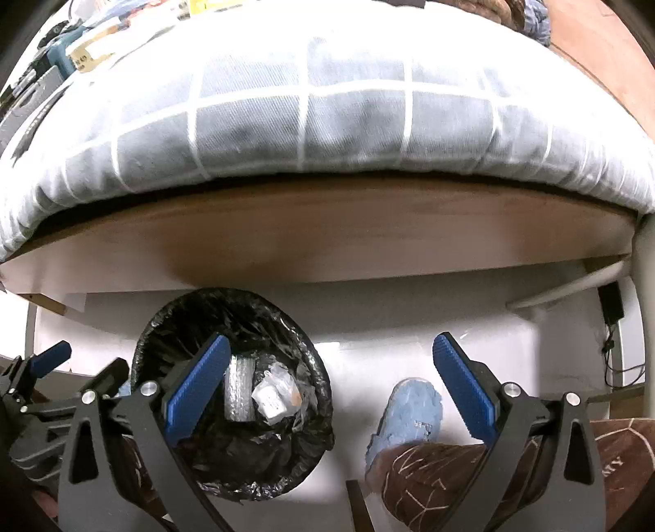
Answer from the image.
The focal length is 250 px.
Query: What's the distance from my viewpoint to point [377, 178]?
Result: Depth: 15.1 centimeters.
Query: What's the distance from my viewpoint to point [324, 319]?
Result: Depth: 55.3 centimeters.
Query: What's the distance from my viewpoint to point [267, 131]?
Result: Depth: 11.0 centimeters.
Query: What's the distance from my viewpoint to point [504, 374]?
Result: Depth: 49.6 centimeters.
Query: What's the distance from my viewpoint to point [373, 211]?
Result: Depth: 17.8 centimeters.
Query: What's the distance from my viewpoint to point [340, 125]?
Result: Depth: 11.3 centimeters.
